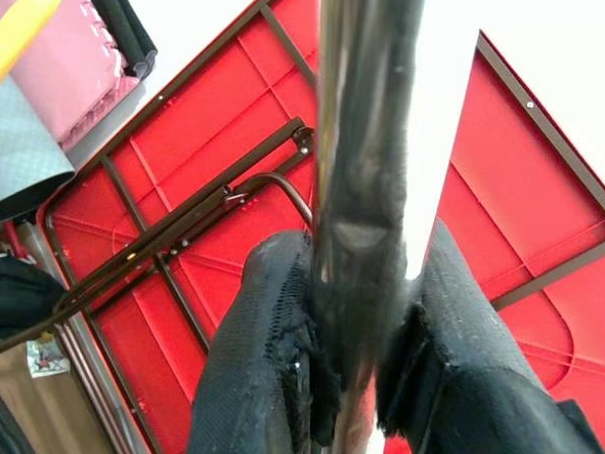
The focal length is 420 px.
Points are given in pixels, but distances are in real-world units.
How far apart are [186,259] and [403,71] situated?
750mm

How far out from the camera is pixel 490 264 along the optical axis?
1.984ft

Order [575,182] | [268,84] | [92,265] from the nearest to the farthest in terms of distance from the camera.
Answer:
1. [575,182]
2. [268,84]
3. [92,265]

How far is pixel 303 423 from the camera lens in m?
0.07

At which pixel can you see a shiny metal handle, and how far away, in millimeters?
(360, 131), 72 millimeters

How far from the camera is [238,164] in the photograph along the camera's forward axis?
658 mm

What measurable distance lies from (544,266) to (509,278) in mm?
47

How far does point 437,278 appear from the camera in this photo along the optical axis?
0.07 m

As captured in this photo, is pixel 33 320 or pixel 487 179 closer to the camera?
pixel 487 179

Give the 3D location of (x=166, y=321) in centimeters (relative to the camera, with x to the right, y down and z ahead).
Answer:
(-26.2, 18.1, 79.8)

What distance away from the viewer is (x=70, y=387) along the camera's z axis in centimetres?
92.6

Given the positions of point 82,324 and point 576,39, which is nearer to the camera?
point 576,39

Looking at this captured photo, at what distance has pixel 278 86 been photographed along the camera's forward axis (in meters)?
0.71

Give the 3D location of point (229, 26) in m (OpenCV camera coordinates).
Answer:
(-0.127, -0.351, 0.720)

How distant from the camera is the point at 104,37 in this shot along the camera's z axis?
2.696 ft

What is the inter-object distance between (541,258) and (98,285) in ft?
2.43

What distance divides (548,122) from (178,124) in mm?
611

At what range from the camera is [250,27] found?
2.365 ft
